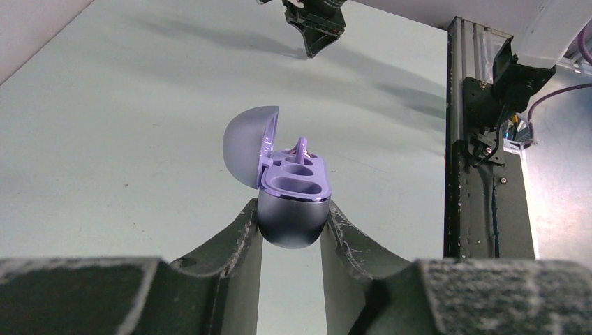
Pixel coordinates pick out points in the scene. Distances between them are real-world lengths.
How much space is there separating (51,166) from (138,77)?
0.19m

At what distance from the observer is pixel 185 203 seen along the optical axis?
1.334ft

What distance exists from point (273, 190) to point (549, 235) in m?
0.55

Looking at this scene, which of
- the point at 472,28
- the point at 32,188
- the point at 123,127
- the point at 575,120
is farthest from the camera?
the point at 472,28

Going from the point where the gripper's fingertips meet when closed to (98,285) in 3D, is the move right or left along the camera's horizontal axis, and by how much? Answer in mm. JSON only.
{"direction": "left", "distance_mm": 20}

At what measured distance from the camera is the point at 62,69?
0.48 metres

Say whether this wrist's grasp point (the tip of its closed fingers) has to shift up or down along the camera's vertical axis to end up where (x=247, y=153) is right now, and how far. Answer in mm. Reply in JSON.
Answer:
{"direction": "up", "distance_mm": 25}

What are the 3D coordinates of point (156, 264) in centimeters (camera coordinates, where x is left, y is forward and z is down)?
(1.6, 3.4, 1.1)

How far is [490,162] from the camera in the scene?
1.699 ft

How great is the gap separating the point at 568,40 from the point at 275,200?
50.3cm

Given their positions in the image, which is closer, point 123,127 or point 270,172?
point 270,172

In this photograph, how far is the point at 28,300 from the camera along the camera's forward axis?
0.03 m

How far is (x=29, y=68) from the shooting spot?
0.47 m

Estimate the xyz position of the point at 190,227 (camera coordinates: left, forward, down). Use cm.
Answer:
(14.0, 39.2, 7.8)

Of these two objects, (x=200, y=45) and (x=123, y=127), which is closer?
(x=123, y=127)

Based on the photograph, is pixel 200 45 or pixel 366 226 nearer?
pixel 366 226

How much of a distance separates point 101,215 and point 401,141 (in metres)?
0.47

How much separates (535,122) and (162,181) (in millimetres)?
693

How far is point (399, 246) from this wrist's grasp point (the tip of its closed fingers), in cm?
32.5

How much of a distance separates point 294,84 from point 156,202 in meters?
0.30

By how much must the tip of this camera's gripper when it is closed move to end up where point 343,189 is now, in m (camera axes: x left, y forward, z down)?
(-0.070, 0.306, 0.014)

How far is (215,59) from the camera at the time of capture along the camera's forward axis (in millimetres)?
542

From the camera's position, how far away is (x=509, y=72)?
0.46 m

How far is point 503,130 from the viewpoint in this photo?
56.4cm

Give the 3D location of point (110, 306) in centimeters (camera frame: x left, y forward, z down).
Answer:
(1.9, 3.1, 1.4)

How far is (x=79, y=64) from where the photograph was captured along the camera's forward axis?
0.49m

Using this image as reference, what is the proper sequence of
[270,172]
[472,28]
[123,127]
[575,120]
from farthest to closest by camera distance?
[472,28] → [575,120] → [123,127] → [270,172]
